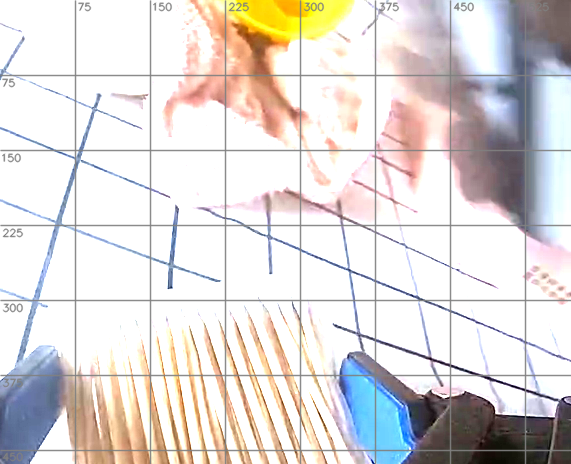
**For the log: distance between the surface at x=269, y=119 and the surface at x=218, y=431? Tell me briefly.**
I'd say 0.224 m.

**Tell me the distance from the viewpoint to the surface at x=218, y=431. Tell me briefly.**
0.128 m from the camera.

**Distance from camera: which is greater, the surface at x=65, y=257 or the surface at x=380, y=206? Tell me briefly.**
It would be the surface at x=380, y=206.

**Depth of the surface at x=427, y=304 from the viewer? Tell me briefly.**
Depth: 0.319 m.

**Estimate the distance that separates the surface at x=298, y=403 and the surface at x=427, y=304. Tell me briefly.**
Best guess: 0.200 m.

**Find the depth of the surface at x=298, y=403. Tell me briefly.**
Close to 0.133 m.

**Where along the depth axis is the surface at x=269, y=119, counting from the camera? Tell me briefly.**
The surface at x=269, y=119 sits about 0.326 m away.

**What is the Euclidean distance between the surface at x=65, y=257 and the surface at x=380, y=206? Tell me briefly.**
~0.205 m

